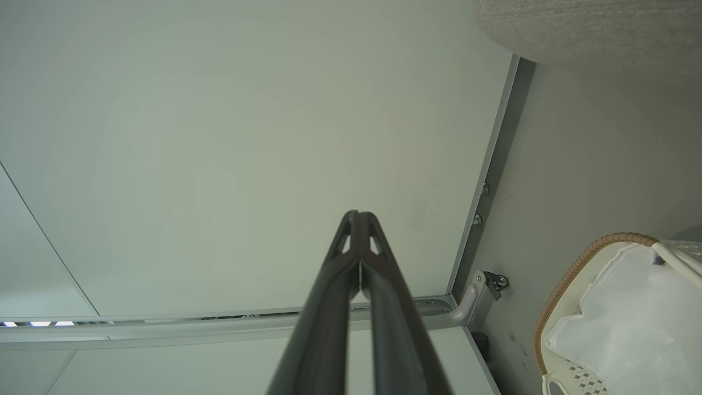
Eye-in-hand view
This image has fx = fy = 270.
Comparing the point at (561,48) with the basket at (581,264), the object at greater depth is the basket at (581,264).
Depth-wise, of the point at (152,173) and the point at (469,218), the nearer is the point at (152,173).
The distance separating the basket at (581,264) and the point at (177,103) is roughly 76.0 centimetres.
